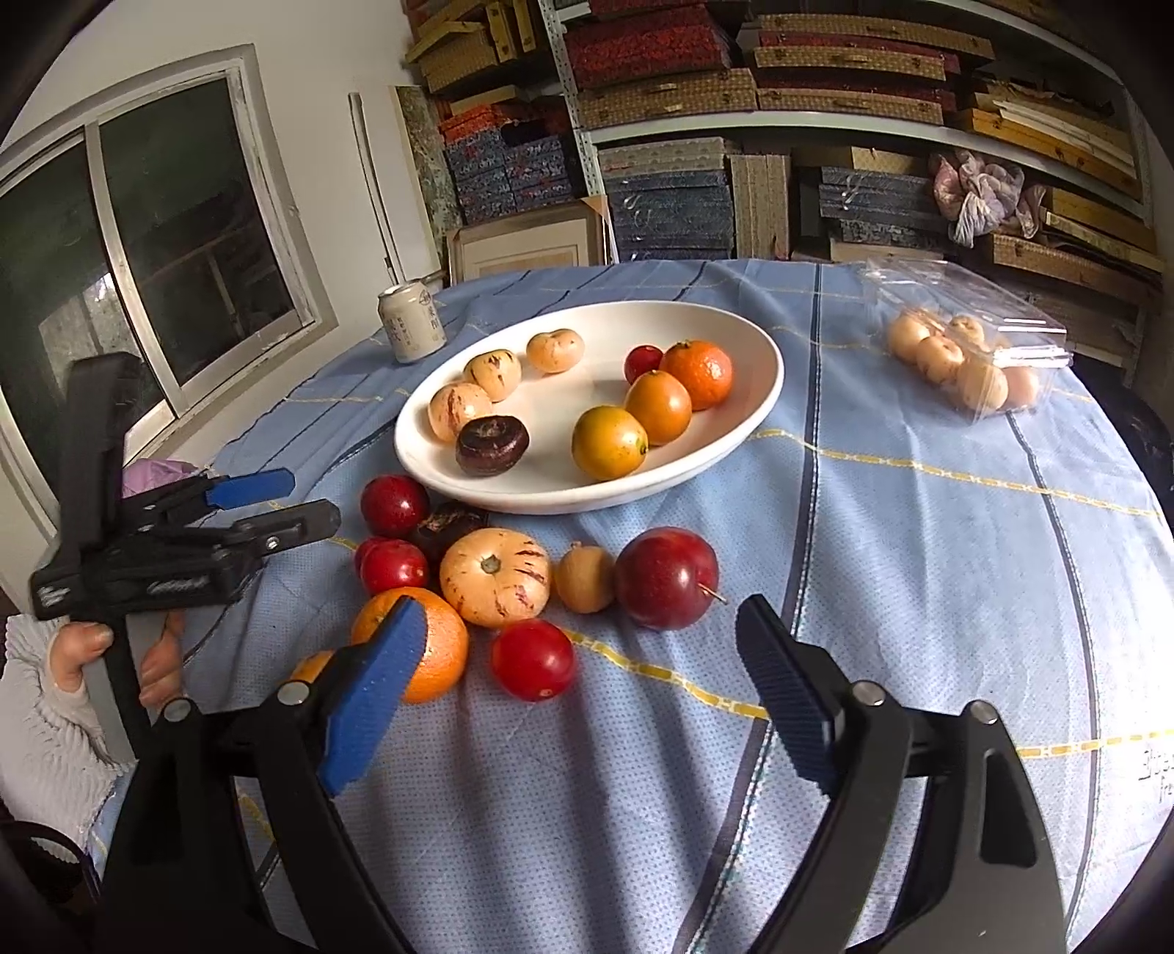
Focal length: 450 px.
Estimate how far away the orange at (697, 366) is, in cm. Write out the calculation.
True size ≈ 4.3 cm
Opposite edges: (678, 342), (724, 400)
Size in the image = √((724 - 678)² + (400 - 342)²) = 74 px
Depth = focal length × true size / size in the image = 450 × 4.3 / 74 = 26.1 cm
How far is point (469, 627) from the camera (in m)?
0.183
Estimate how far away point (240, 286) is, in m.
1.045
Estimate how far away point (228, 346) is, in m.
1.066
